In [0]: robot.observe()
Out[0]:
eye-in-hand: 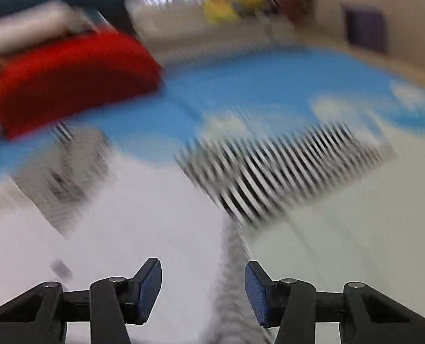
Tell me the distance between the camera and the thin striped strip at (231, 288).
Approx. 316 mm.
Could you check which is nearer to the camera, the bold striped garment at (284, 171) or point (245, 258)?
Point (245, 258).
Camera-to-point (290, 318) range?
Approx. 69 mm.
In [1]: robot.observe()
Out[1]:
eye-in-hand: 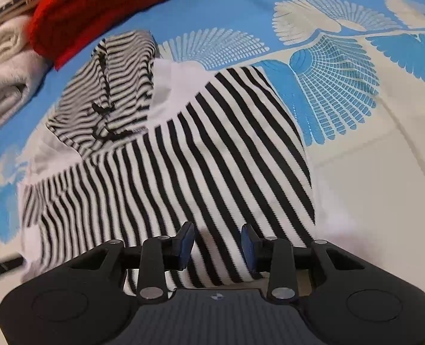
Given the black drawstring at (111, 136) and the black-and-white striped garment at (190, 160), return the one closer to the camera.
The black-and-white striped garment.
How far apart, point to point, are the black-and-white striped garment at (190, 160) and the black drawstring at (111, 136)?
Approx. 137 mm.
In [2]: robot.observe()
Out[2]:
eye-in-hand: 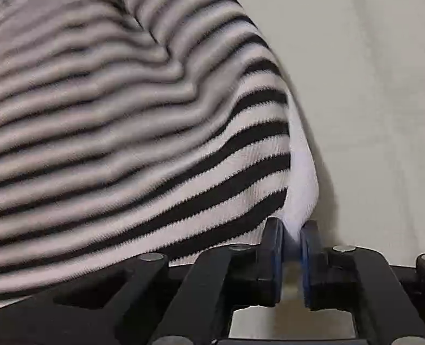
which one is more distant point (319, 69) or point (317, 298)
Point (319, 69).
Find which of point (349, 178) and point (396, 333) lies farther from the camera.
Point (349, 178).
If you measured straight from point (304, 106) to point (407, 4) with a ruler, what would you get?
Approx. 96 mm.
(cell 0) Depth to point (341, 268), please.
Approx. 312 mm.
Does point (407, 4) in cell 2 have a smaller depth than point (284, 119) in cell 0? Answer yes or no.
Yes.
